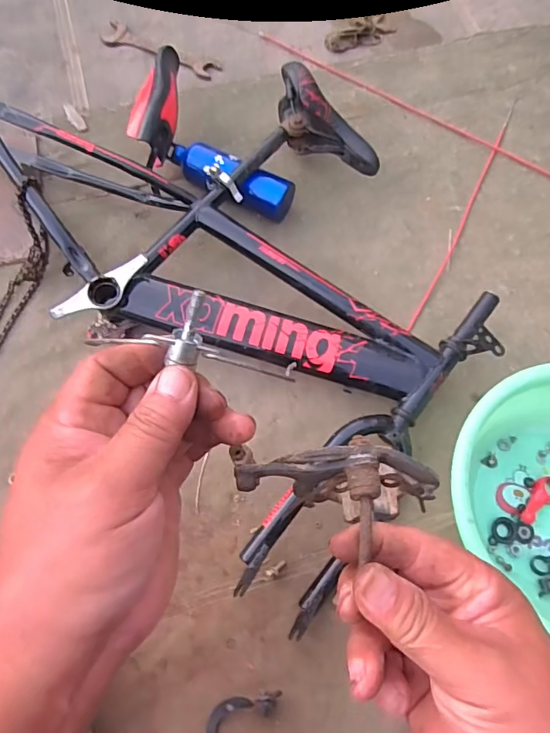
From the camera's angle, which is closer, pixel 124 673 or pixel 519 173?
pixel 124 673

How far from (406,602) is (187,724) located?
0.563 meters

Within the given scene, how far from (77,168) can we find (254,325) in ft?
1.430

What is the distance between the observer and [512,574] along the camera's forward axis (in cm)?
66.8

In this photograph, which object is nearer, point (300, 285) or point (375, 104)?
point (300, 285)

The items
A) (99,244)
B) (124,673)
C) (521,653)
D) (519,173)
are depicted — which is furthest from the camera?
(519,173)

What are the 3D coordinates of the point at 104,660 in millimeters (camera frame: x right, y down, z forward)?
(-68, 117, 200)

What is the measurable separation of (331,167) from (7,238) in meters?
0.571

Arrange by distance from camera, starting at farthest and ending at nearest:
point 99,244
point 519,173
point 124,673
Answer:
point 519,173, point 99,244, point 124,673

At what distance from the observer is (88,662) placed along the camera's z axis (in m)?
0.193

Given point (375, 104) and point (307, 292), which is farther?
point (375, 104)

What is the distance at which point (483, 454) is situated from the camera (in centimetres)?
74.1

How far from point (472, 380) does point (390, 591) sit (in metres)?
0.652

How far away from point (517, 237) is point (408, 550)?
0.803 meters

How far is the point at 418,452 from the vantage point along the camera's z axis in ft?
2.499

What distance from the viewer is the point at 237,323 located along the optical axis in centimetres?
72.7

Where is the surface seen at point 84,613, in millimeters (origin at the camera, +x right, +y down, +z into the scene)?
(-70, 91, 184)

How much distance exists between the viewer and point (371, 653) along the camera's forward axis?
21.7cm

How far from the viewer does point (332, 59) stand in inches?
39.67

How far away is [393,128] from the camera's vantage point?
3.155 ft

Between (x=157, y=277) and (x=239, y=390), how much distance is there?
21.7cm

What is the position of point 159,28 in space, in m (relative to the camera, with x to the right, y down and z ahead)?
(-0.227, -0.664, 0.988)

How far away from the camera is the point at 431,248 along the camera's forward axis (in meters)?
0.874
